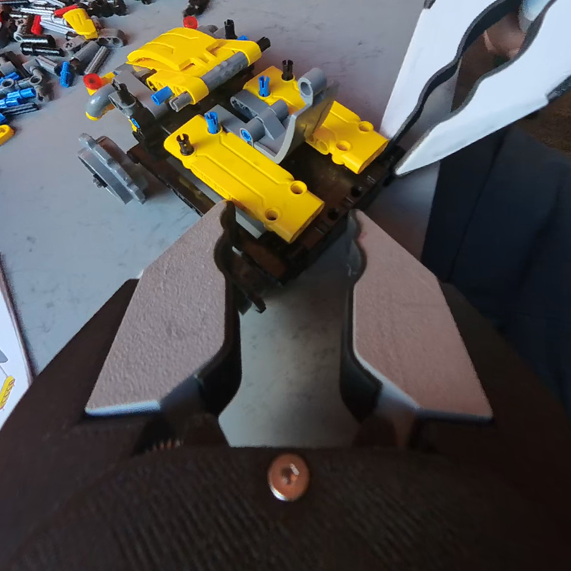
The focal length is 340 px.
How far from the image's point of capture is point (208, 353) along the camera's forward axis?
0.248ft

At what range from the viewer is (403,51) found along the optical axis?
0.196 meters

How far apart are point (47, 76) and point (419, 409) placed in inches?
10.70

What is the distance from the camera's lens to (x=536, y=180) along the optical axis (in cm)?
26.6

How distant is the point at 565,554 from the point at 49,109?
10.74 inches

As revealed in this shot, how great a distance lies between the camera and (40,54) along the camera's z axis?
0.667 ft

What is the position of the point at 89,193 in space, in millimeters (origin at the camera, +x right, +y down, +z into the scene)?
(-107, -52, 181)

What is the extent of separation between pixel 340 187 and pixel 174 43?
10.3 centimetres

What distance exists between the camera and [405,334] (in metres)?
0.079

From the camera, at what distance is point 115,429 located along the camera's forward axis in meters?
0.064

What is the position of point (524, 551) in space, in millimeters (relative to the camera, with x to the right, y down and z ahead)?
(30, 33, 48)

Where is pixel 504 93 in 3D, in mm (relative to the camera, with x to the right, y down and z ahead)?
(90, -80, 127)

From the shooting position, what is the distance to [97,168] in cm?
15.3

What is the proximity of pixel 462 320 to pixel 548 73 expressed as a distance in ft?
0.382

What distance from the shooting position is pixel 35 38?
0.201 meters

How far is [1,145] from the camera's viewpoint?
19.0 centimetres
